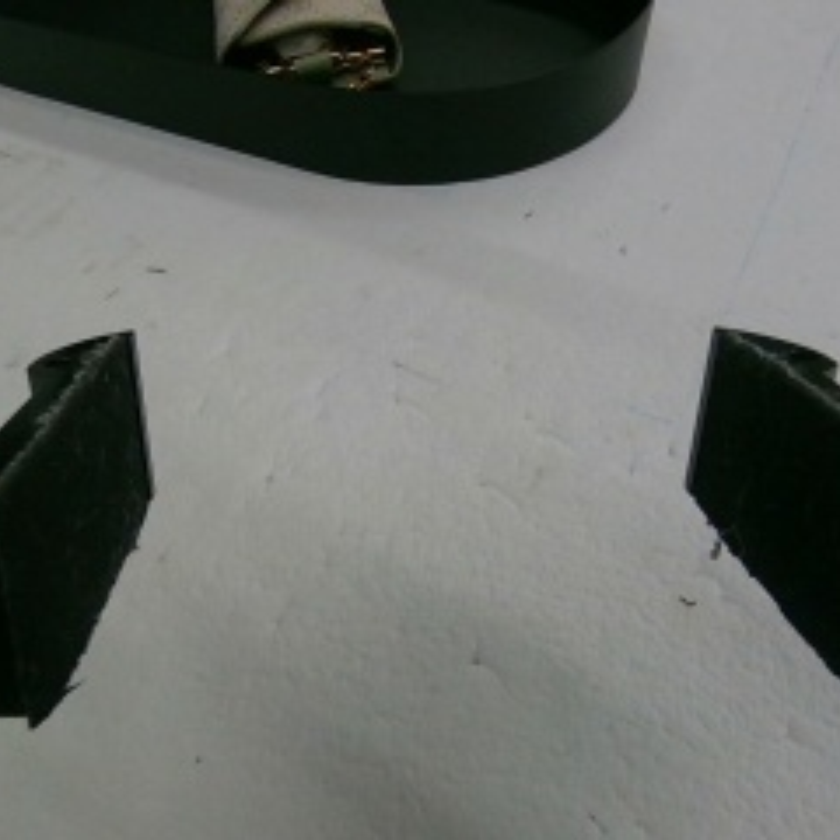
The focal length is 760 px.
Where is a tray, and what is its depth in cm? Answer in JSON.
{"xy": [512, 89], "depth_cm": 21.2}
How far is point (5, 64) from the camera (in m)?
0.283
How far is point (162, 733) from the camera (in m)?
0.133
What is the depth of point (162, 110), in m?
0.256
